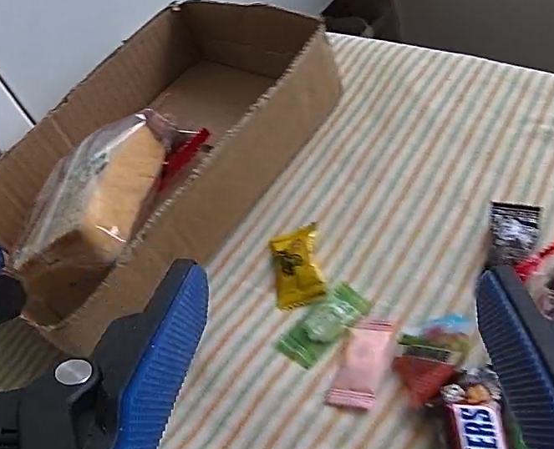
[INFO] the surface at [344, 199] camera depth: 12.0 inches
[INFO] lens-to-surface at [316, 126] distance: 13.5 inches
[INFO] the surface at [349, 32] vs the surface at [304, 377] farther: the surface at [349, 32]
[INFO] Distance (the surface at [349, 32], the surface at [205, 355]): 26.7 inches
